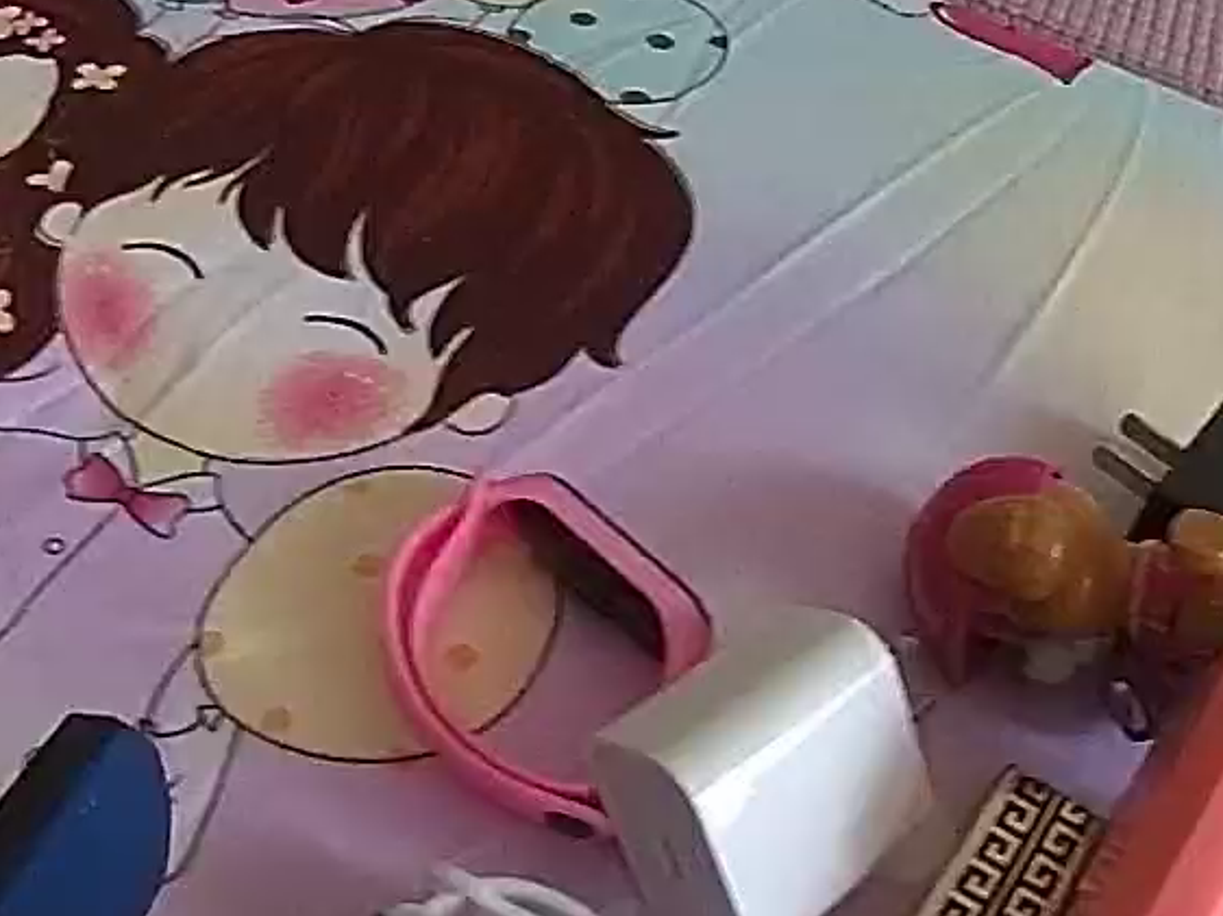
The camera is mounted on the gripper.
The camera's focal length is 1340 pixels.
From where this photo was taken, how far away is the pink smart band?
230 mm

